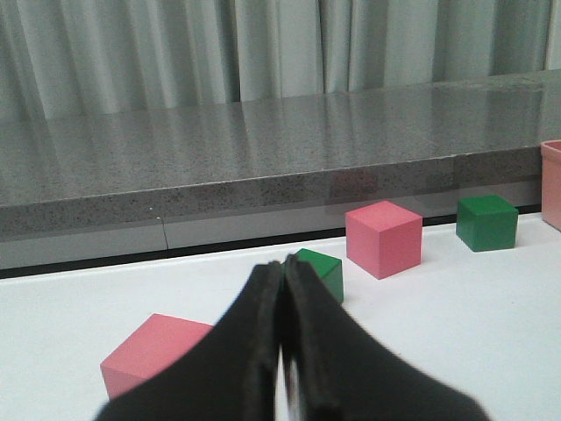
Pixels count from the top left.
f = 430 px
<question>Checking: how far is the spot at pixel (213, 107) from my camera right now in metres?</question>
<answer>1.083 metres</answer>
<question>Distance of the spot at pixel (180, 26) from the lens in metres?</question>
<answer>1.086 metres</answer>
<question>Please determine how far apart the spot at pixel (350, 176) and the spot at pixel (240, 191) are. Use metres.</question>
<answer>0.138 metres</answer>
